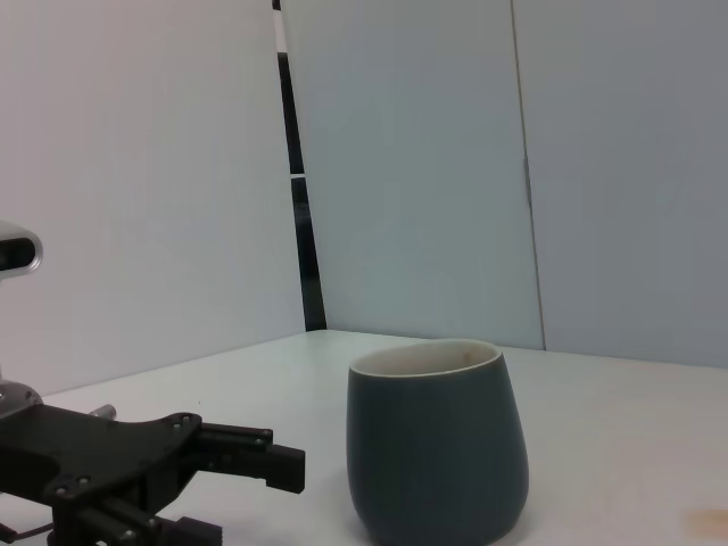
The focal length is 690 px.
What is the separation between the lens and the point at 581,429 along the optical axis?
0.48 meters

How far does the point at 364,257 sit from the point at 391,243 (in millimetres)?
63

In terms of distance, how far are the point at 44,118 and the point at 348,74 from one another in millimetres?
374

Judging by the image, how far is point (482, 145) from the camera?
0.76 metres

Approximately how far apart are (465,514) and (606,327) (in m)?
0.39

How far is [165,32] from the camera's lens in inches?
34.89

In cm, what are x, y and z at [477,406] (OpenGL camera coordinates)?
(5.2, -6.5, -33.7)

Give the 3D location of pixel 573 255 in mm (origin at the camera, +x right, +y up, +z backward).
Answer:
(202, 19, -690)

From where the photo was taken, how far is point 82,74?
812 mm

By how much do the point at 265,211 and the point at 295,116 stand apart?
0.15 m

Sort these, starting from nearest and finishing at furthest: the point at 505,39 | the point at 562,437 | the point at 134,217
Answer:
the point at 562,437, the point at 505,39, the point at 134,217

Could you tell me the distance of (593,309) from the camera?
2.235ft

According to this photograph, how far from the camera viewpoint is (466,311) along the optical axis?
81.3cm

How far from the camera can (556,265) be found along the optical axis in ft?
2.32

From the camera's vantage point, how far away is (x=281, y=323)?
3.283ft

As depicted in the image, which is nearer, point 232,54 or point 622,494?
point 622,494

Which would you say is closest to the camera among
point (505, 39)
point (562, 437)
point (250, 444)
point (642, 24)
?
point (250, 444)

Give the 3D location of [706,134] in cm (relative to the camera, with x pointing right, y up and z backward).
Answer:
(27.7, 11.6, -57.5)

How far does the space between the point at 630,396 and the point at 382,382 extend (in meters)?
0.29

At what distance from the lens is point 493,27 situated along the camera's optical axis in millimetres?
726

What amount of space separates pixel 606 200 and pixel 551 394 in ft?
0.65

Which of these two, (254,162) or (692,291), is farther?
(254,162)

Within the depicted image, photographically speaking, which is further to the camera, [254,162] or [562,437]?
[254,162]
